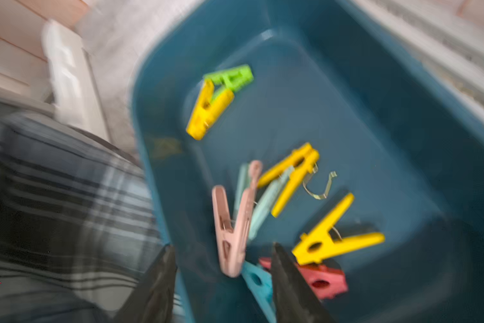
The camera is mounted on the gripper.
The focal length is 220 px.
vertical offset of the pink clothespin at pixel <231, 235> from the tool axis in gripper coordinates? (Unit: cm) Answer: Move 5.7 cm down.
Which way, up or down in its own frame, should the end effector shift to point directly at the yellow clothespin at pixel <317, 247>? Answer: The gripper should go down.
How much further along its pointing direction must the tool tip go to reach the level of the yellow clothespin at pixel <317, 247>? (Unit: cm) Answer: About 4.6 cm.
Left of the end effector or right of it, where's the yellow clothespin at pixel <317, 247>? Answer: Hmm, right.
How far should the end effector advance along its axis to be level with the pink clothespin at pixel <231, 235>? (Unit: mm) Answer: Approx. 57 mm.
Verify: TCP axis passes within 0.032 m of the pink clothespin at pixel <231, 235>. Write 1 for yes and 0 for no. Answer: 0
